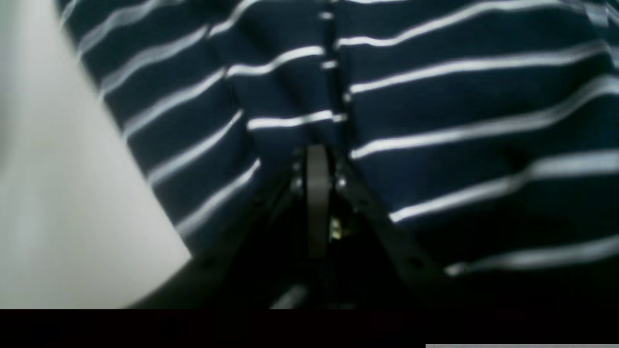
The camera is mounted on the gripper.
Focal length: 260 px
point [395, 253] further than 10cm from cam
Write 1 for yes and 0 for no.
0
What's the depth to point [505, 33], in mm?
128mm
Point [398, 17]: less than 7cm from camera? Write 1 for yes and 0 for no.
0
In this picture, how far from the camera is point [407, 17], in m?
0.136m
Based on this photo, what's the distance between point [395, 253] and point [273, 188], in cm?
4.6cm
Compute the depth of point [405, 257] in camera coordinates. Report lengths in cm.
6.3cm
